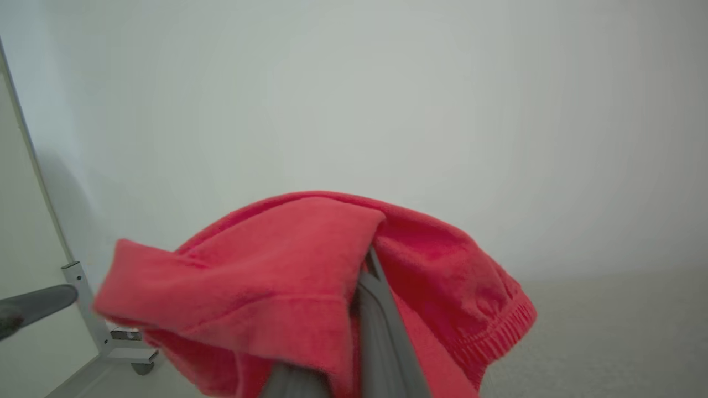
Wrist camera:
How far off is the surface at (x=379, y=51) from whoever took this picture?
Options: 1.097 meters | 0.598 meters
0.598 meters
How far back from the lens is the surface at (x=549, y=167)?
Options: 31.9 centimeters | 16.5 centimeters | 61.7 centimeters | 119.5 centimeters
61.7 centimeters
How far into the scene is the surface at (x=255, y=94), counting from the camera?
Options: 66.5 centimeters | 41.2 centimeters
66.5 centimeters
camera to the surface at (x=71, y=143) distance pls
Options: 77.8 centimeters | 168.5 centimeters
77.8 centimeters
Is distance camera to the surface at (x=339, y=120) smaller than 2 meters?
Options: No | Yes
Yes
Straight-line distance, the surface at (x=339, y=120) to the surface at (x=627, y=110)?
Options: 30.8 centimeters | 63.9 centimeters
63.9 centimeters
